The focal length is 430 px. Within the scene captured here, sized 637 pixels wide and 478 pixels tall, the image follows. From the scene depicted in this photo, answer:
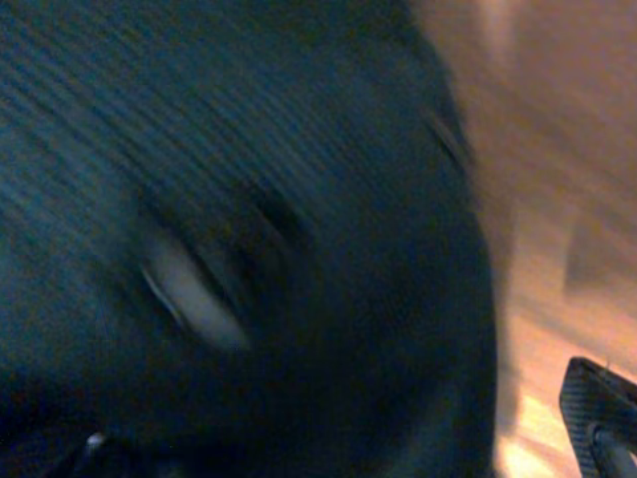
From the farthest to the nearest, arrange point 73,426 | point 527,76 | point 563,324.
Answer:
point 563,324 > point 527,76 > point 73,426

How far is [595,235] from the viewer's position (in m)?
0.11

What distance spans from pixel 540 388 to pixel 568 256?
0.143ft

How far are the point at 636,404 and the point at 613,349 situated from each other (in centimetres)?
6.6

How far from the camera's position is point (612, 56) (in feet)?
0.32

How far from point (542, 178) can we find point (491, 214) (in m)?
0.02

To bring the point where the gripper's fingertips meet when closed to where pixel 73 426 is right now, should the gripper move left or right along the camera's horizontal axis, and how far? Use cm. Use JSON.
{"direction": "left", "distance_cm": 4.9}

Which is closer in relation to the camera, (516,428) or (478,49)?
(478,49)

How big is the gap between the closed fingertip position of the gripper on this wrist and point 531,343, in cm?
6.4

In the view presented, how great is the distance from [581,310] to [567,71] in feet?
0.22

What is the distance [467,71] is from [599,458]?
3.40 inches

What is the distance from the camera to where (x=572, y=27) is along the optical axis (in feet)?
0.31

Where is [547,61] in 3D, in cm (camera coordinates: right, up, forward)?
(5.4, 4.2, 9.7)

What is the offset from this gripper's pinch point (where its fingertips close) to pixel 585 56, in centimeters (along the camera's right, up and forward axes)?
(5.7, 7.8, 0.2)

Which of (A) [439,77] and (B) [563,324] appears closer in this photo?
(A) [439,77]

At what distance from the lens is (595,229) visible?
111 millimetres

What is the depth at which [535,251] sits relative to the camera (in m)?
0.11

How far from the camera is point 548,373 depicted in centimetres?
12.7

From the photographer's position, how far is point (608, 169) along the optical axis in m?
0.11

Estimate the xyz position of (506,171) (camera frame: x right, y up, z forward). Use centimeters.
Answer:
(4.8, 1.7, 10.6)

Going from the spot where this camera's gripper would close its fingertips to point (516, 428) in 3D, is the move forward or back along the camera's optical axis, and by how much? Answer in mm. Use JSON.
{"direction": "forward", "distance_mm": 39}

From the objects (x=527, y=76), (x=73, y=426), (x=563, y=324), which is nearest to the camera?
(x=73, y=426)

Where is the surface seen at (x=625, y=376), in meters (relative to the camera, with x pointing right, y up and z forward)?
(0.096, -0.043, 0.127)

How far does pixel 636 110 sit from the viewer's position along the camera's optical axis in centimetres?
10.1

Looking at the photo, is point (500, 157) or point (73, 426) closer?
point (73, 426)

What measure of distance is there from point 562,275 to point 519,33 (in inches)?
2.56

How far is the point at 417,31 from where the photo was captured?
0.10 meters
